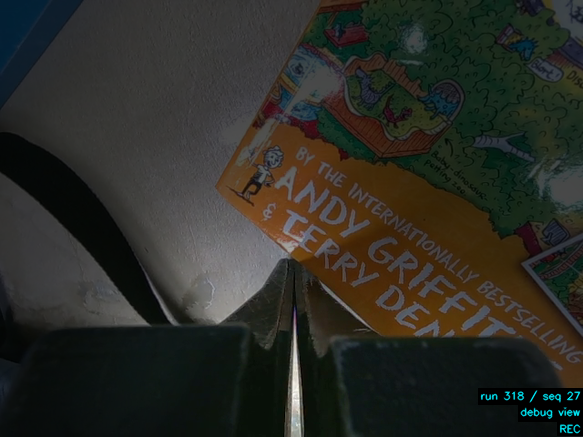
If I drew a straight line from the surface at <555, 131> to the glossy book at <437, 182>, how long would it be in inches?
approximately 1.2 inches
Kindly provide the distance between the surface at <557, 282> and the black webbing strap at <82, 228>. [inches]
approximately 7.6 inches
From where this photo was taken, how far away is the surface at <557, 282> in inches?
approximately 3.8 inches
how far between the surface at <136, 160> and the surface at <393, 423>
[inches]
approximately 6.4 inches
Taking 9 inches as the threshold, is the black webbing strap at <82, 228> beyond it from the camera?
no
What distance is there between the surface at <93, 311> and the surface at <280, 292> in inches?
approximately 7.5 inches
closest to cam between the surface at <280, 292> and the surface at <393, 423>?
the surface at <393, 423>
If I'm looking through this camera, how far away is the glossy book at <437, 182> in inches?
approximately 3.9 inches
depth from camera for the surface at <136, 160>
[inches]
approximately 6.4 inches
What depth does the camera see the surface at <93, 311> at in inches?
approximately 9.3 inches
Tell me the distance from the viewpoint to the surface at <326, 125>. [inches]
approximately 4.1 inches
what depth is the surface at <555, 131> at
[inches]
approximately 3.5 inches
